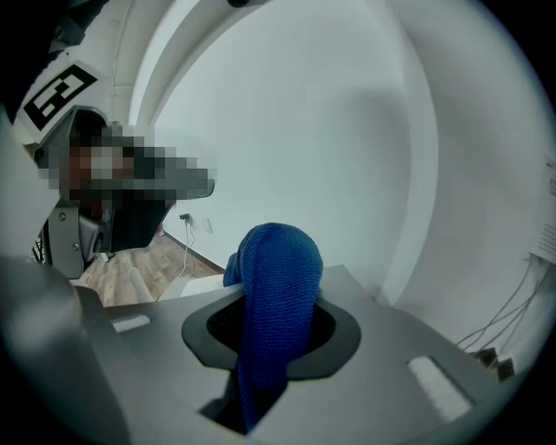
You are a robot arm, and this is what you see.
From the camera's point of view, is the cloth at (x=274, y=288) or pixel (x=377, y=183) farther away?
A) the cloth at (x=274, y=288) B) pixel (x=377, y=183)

B

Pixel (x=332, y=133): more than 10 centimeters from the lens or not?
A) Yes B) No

A

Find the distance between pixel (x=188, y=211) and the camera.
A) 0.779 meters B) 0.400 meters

A

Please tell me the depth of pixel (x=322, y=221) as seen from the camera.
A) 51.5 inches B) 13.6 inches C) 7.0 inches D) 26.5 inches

B

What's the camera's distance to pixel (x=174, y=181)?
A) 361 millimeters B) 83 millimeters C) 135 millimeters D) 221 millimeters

B

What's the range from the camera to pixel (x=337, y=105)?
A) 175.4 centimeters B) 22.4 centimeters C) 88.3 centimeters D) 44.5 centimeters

B

